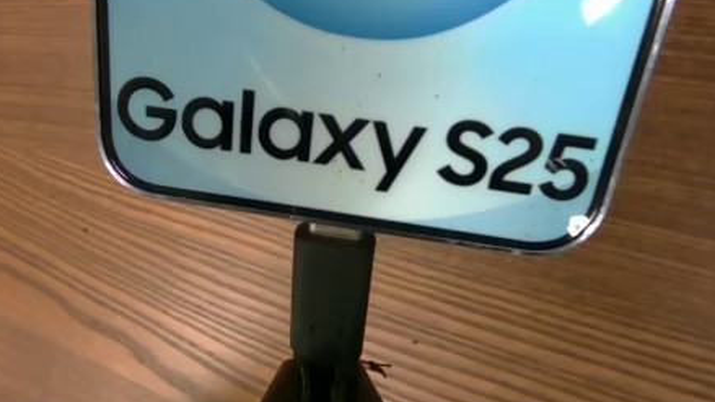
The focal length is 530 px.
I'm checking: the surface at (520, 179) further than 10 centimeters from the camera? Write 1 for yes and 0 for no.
0

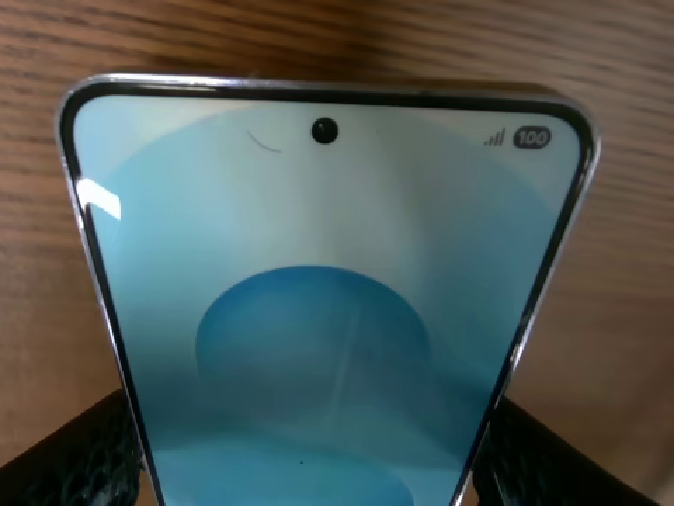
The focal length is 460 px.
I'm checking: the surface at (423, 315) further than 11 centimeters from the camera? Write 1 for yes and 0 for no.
0

